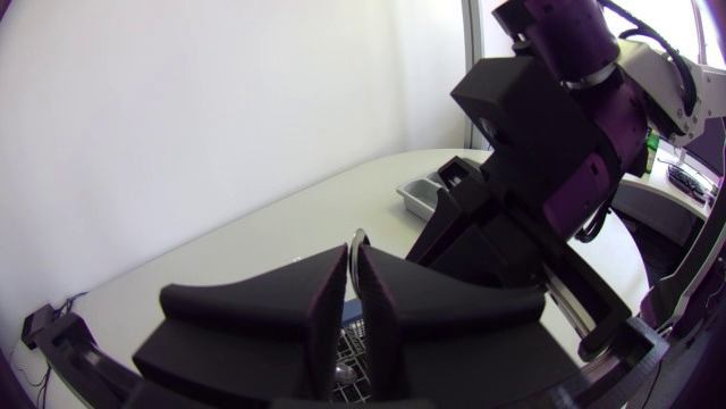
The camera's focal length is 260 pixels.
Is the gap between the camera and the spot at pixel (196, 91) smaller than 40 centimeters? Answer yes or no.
No
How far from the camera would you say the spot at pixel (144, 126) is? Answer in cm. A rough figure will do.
47 centimeters
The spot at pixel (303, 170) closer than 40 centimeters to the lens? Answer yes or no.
No
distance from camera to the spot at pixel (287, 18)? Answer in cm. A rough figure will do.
59 centimeters
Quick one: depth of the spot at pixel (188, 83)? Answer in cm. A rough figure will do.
51 centimeters
